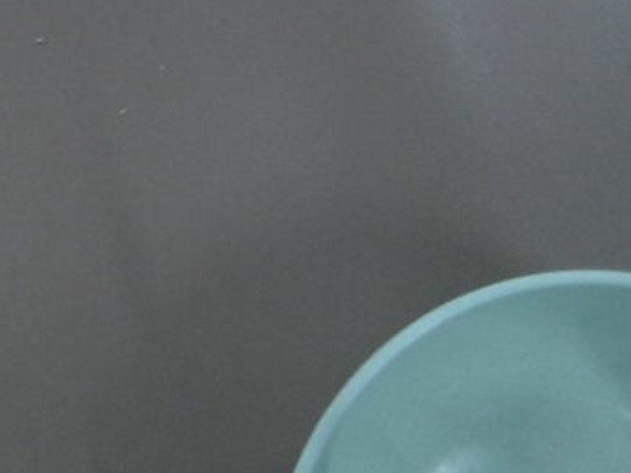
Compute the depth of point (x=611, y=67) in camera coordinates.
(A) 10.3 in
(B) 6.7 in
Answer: A
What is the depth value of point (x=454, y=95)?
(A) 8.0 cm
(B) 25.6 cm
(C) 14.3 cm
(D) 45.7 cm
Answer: B
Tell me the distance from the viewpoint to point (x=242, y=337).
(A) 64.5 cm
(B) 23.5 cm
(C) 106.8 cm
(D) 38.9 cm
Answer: B
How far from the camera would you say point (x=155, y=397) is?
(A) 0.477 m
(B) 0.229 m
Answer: B
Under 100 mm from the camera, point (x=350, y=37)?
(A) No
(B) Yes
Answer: A
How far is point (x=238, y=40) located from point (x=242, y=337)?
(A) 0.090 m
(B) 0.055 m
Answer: A
